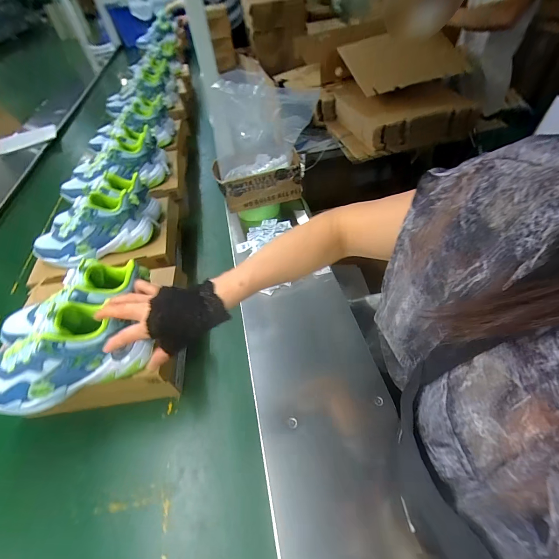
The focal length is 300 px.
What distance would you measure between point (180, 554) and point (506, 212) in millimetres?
582

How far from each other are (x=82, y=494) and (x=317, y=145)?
1269 mm

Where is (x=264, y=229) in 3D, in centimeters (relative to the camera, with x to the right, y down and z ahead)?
(-4.4, -14.5, 85.7)

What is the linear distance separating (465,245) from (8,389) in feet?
2.03

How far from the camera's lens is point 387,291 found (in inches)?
11.76

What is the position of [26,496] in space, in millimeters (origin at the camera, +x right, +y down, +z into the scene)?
(-445, 382, 523)

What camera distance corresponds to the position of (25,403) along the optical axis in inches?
17.95

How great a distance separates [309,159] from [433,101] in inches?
21.37

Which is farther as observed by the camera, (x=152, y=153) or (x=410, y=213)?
(x=152, y=153)

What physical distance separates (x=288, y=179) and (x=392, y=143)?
490mm

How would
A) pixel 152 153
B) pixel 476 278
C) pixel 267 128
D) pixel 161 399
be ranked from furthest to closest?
pixel 152 153 → pixel 267 128 → pixel 161 399 → pixel 476 278

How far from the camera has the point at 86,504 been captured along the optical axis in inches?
19.39

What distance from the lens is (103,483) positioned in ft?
1.66

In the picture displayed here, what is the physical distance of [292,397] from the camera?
1.997 ft

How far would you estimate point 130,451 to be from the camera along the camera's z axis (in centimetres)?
53.7

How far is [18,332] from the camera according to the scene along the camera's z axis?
1.696ft

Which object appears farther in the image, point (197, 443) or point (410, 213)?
point (197, 443)

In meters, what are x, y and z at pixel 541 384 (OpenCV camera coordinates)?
(0.132, 0.053, 0.149)

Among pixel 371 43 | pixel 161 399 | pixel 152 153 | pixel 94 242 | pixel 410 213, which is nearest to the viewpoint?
pixel 410 213

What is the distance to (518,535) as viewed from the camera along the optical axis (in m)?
0.18

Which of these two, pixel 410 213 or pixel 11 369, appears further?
pixel 11 369

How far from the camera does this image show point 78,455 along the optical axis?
1.857 feet

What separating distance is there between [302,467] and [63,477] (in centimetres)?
43.6
